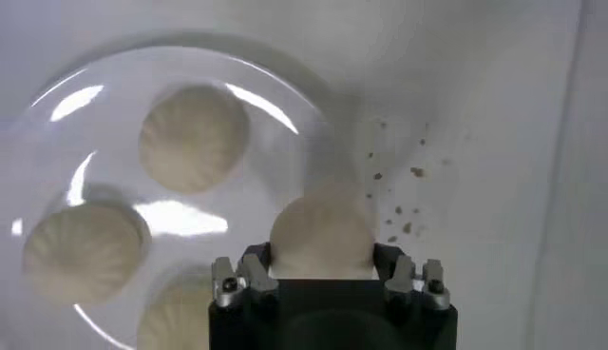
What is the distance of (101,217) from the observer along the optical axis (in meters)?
0.294

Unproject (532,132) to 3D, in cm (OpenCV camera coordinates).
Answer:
(26.3, -5.1, 36.1)

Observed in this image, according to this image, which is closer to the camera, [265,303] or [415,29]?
[265,303]

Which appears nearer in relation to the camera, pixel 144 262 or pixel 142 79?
pixel 142 79

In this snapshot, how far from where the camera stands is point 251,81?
0.289 metres

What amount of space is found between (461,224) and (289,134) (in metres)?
0.227

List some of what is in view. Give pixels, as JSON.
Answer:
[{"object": "bun", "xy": [320, 238]}]

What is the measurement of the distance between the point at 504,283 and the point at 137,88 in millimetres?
455

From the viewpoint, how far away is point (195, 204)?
0.311 m

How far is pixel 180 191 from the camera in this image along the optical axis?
1.008 ft

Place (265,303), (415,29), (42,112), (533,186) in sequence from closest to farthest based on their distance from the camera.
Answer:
1. (265,303)
2. (42,112)
3. (415,29)
4. (533,186)

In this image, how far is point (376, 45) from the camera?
0.328 meters

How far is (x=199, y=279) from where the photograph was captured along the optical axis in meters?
0.314

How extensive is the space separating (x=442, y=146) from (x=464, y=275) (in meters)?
0.155

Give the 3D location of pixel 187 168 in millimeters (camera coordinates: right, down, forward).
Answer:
(-118, -7, 306)

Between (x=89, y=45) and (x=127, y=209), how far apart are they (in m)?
0.158

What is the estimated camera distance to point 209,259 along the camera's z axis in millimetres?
318

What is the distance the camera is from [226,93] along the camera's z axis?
0.293 metres
